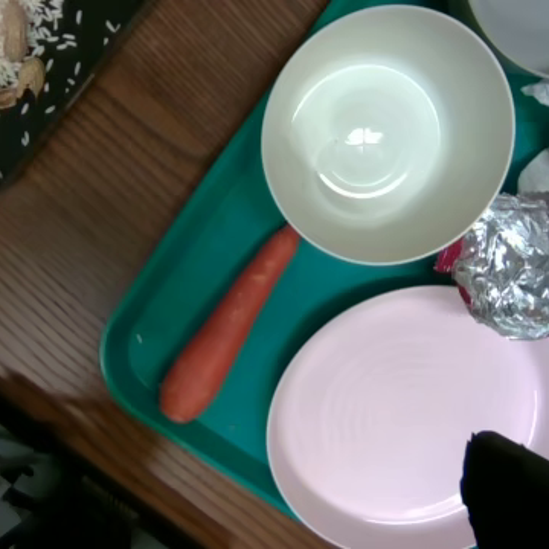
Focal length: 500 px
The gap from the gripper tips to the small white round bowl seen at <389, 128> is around 22.9 cm.
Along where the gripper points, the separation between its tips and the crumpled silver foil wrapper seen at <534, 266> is 15.7 cm.
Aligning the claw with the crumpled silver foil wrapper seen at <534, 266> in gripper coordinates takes 15.5 cm to the right and 3.4 cm down.
